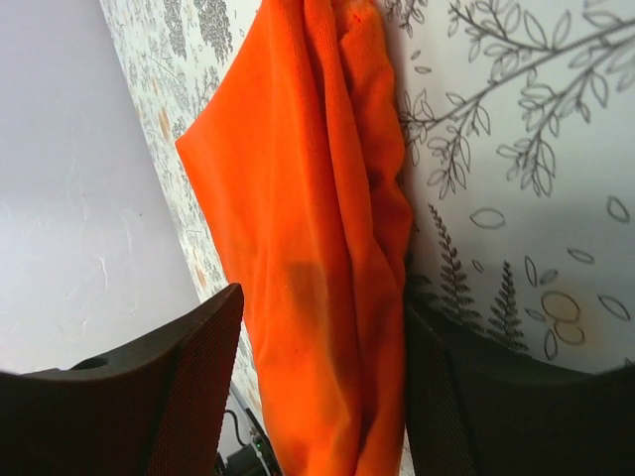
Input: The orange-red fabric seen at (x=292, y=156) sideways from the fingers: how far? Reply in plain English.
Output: Relative to the jaws, the side-to-side position of the orange-red fabric seen at (x=292, y=156) is 0.3 inches left.
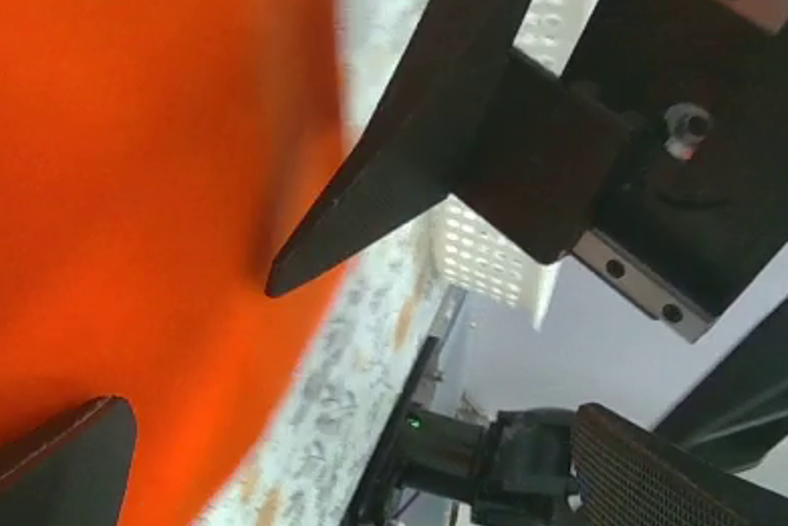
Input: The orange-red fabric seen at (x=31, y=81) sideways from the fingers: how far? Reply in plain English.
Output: Relative to the jaws, the side-to-side position of the orange-red fabric seen at (x=31, y=81) is 2.1 inches left.
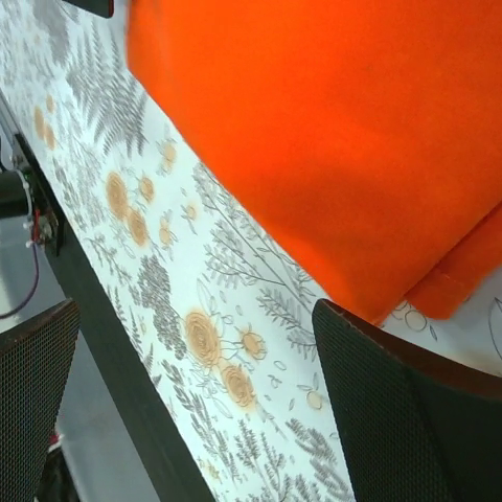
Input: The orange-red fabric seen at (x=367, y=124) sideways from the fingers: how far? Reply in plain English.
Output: Relative to the jaws, the side-to-side position of the orange-red fabric seen at (x=367, y=124) is 2.2 inches right.
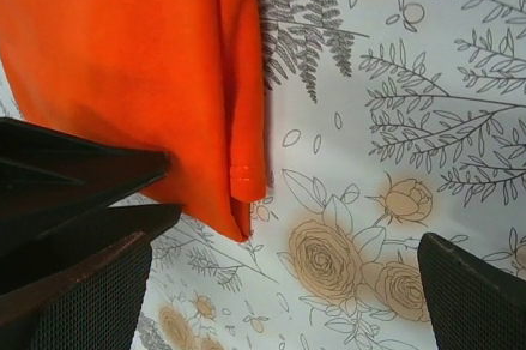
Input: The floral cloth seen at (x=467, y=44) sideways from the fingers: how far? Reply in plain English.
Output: Relative to the jaws, the side-to-side position of the floral cloth seen at (x=467, y=44) is 2.1 inches right.
